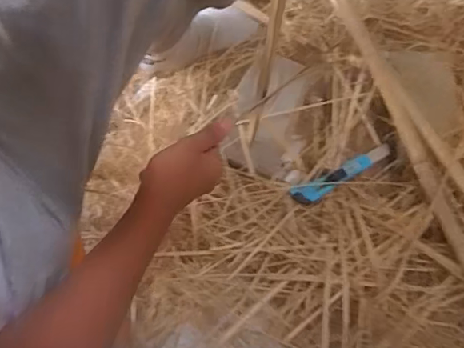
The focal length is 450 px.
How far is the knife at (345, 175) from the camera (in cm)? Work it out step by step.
Edge pixels: (293, 199), (391, 152)
Actual size parallel to the image plane ≈ 17.3 cm
Size in the image = √((391 − 293)² + (199 − 152)²) = 109 px
Distance from the camera = focal length × actual size ÷ size in the image = 450 × 17.3 ÷ 109 = 71.4 cm
